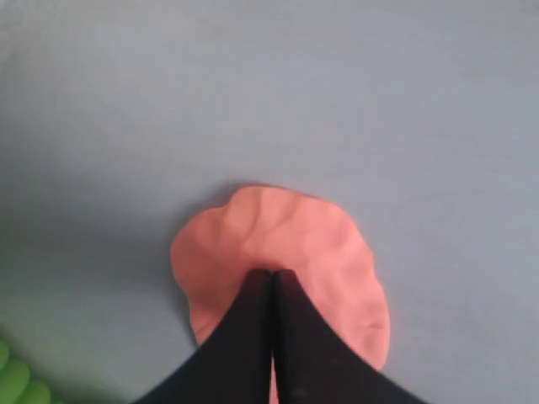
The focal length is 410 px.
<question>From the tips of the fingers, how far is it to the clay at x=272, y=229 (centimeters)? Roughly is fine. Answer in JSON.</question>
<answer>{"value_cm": 2}</answer>
